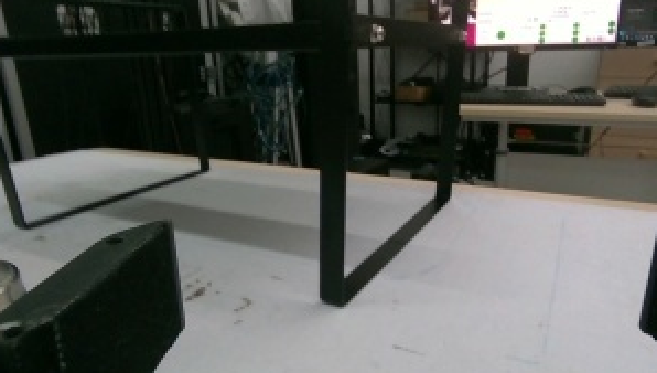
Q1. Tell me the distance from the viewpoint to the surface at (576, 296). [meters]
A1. Somewhere near 0.258m.

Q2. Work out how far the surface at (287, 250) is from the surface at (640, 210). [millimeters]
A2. Roughly 296mm.

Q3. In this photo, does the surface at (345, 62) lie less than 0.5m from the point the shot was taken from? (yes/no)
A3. yes

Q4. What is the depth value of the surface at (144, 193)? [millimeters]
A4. 497mm from the camera.

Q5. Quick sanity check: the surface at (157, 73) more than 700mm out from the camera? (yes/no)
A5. yes

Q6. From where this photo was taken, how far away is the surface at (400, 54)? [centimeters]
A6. Approximately 334.0cm.

